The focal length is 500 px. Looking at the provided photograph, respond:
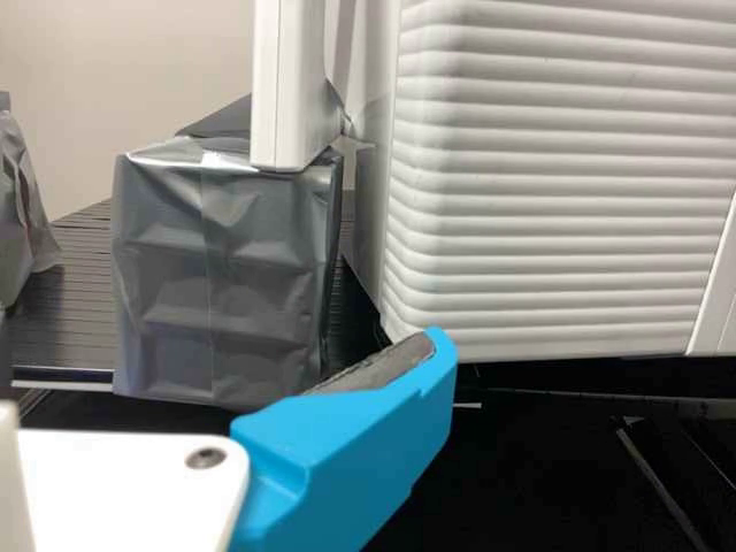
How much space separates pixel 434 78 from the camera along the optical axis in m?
0.168

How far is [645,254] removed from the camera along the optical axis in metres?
0.192

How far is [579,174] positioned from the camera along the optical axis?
180 mm

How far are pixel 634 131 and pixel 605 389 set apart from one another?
142mm

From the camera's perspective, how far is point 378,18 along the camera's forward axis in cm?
22.1

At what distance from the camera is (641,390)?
261mm

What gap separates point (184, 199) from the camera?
19.6cm

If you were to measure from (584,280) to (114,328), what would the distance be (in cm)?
26.2

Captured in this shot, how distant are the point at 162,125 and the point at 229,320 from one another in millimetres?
601

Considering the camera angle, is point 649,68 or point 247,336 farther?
point 247,336

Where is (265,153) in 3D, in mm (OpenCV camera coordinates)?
(-37, -45, 182)

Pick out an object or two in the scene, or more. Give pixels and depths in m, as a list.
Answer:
- white ribbed cabinet (564, 174): 0.180 m
- tape-wrapped block (224, 276): 0.208 m

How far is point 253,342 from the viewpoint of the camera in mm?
219

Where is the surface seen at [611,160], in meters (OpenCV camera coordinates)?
(0.086, -0.041, 0.178)

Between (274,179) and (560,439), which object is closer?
(274,179)

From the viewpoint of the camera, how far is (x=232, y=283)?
0.209 m

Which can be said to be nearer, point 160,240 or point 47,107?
point 160,240

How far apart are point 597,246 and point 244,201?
0.135 metres
